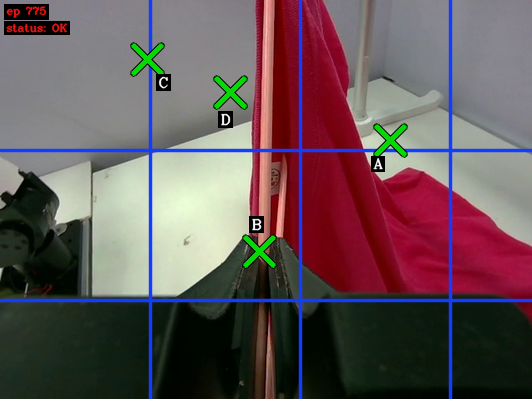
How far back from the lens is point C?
60.9 cm.
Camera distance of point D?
71.0 cm.
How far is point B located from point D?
64.5 cm.
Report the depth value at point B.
12.1 cm.
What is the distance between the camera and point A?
61.0 cm.
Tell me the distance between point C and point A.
47.9 cm.
